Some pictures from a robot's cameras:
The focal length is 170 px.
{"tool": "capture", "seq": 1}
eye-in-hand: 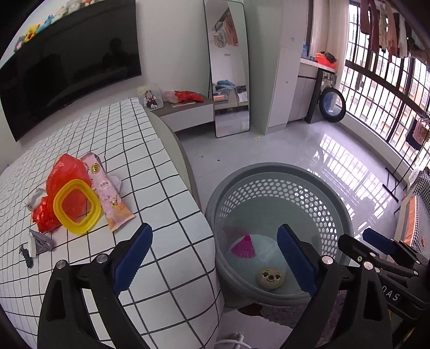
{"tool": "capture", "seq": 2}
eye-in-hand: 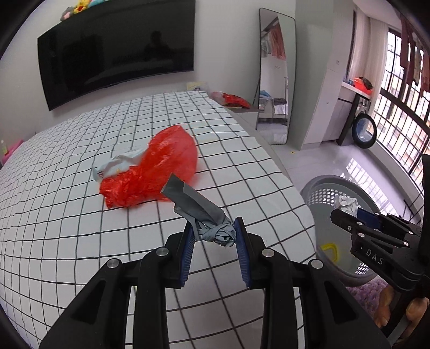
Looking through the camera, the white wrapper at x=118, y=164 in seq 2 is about twenty-two centimetres away.
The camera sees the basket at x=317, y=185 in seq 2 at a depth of thirty-two centimetres.
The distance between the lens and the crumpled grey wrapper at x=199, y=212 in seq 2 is eleven centimetres.
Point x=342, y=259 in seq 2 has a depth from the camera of thirty-three centimetres.
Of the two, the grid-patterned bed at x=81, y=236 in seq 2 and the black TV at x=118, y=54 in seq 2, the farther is the black TV.
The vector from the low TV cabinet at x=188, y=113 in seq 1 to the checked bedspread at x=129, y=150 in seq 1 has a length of one hundred fourteen centimetres.
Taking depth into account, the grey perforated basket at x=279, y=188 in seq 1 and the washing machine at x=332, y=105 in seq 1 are two hundred forty-four centimetres apart.
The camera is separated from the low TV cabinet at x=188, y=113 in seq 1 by one hundred thirty-two centimetres.
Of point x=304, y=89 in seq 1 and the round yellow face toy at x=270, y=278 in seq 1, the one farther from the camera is point x=304, y=89 in seq 1.
